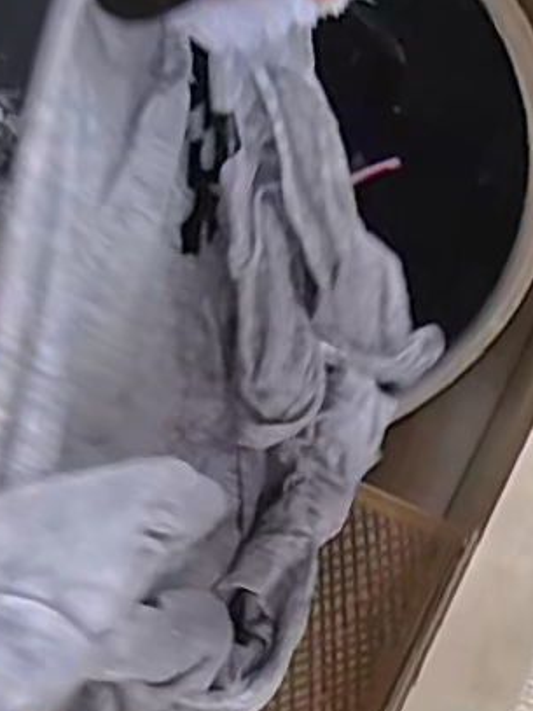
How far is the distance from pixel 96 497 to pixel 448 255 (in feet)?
1.52

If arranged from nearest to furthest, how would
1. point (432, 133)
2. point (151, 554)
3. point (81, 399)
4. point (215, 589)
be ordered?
point (151, 554)
point (81, 399)
point (215, 589)
point (432, 133)

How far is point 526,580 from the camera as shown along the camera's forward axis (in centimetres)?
43.1

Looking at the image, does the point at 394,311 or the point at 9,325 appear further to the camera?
the point at 394,311

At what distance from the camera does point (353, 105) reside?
2.136 ft

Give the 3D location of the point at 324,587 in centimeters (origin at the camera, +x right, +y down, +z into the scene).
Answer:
(2.8, 11.1, 46.3)

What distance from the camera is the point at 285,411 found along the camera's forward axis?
1.252ft

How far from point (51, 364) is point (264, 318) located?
0.433 feet

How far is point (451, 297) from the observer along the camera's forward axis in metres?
0.68

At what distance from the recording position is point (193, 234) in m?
0.36

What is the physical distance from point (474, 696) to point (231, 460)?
0.15m

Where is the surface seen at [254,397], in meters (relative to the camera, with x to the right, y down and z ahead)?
(-0.005, 0.016, 0.380)

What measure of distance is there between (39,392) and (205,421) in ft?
0.56

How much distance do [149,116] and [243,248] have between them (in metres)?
0.06

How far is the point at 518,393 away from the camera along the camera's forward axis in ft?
2.35

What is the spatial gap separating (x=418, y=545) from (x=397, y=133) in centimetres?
30.4

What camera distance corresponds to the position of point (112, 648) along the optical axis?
0.26 m

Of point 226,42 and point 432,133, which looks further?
point 432,133

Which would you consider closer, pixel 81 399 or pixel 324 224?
pixel 81 399

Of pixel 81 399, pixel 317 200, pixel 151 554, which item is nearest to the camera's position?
pixel 151 554

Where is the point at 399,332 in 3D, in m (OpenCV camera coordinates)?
(0.059, -0.010, 0.435)

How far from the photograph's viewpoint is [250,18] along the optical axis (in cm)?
25.5

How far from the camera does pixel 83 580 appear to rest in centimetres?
24.1
